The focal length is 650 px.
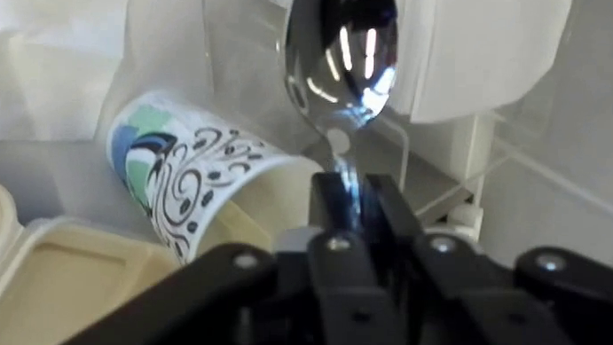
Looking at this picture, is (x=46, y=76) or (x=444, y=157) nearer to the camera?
(x=46, y=76)

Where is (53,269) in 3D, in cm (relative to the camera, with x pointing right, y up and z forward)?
(-15.2, -5.8, 37.8)

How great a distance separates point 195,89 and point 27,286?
6.09 inches

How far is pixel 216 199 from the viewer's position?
0.937 feet

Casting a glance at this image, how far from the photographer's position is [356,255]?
0.415ft

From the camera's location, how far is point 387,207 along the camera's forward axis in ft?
0.49

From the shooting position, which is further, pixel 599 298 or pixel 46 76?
pixel 46 76

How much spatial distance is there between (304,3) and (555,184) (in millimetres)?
295

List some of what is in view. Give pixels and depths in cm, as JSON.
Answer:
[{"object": "spoon", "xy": [341, 27], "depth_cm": 18.3}]

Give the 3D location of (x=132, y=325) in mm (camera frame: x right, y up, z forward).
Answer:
(-27, -24, 100)

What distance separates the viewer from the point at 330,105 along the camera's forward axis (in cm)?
18.6

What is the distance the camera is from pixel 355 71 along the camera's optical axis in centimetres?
18.5

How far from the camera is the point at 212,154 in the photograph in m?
0.31

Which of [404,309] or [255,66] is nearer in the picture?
[404,309]

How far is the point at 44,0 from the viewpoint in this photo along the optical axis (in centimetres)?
29.8

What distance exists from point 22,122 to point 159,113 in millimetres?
71

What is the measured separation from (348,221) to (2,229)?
0.22 metres

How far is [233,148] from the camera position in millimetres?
305
